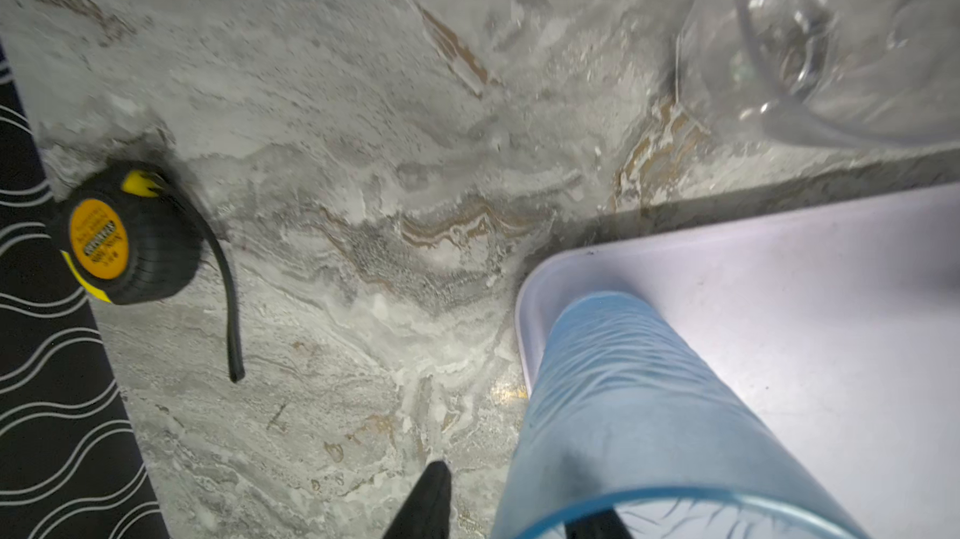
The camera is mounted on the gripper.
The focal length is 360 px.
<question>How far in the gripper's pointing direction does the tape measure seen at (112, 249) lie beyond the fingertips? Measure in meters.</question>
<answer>0.121</answer>
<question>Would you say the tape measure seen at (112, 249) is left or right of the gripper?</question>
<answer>left</answer>
